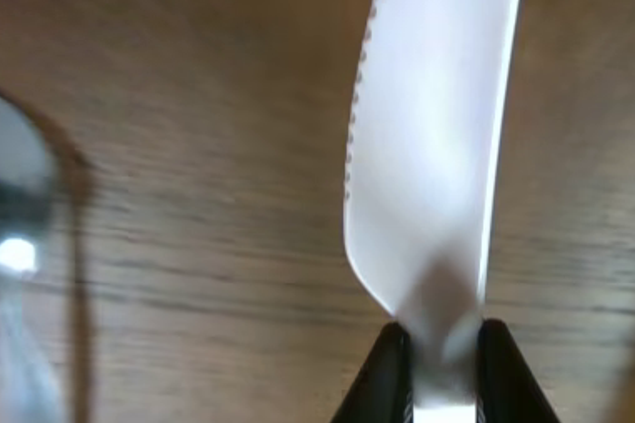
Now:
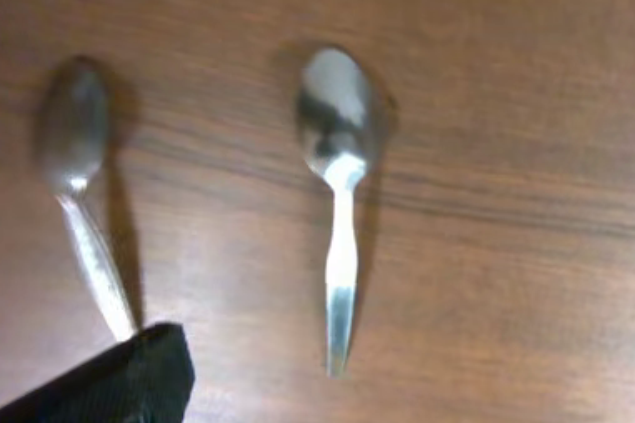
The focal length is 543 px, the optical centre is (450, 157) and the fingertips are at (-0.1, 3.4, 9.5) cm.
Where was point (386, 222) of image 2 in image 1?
[105, 321]
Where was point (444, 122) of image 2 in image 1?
[161, 187]
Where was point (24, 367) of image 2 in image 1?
out of view
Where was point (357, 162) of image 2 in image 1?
[31, 244]
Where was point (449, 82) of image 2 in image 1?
[158, 133]
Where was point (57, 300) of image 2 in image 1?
out of view
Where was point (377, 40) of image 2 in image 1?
[41, 74]
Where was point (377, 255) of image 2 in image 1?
[101, 363]
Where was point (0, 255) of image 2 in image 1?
out of view
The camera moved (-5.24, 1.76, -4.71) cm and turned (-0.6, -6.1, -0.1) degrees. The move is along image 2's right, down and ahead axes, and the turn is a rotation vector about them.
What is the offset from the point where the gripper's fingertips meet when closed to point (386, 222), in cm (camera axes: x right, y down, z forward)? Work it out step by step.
Match in image 1: (105, 321)
Lens distortion: small
Without the rotation = (105, 321) rotated by (0.6, 6.1, 0.1) degrees = (182, 305)
Parallax in x = 182 - 386 = -204 px
Pixels from centre = 182 - 450 = -268 px
Depth = (focal length · move right - pixels from centre · move ahead) / parallax = (543 · (-5.24) - (-268) · (-4.71)) / (-204) = (-2845.32 - 1262.28) / (-204) = -4107.6 / (-204) = 20.1 cm
Right of the camera = (x - centre x) · depth / focal length = (386 - 450) · 20.1 / 543 = -2.4 cm
Down from the camera = (y - centre y) · depth / focal length = (222 - 157) · 20.1 / 543 = 2.4 cm
Offset = (right, down, depth) - fingertips = (-2.4, 2.4, 20.1) - (-0.1, 3.4, 9.5) = (-2.3, -1.0, 10.6) cm
Would closing now pinch that exact spot? no
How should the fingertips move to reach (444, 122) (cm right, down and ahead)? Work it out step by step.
Match in image 1: (161, 187)
Lens distortion: small
Without the rotation = (161, 187) rotated by (0.6, 6.1, 0.1) degrees = (232, 180)
Parallax in x = 232 - 444 = -212 px
Pixels from centre = 232 - 450 = -218 px
Depth = (focal length · move right - pixels from centre · move ahead) / parallax = (543 · (-5.24) - (-218) · (-4.71)) / (-212) = (-2845.32 - 1026.78) / (-212) = -3872.1 / (-212) = 18.3 cm
Right of the camera = (x - centre x) · depth / focal length = (444 - 450) · 18.3 / 543 = -0.2 cm
Down from the camera = (y - centre y) · depth / focal length = (122 - 157) · 18.3 / 543 = -1.2 cm
Offset = (right, down, depth) - fingertips = (-0.2, -1.2, 18.3) - (-0.1, 3.4, 9.5) = (-0.1, -4.6, 8.8) cm
Would closing now pinch that exact spot? no
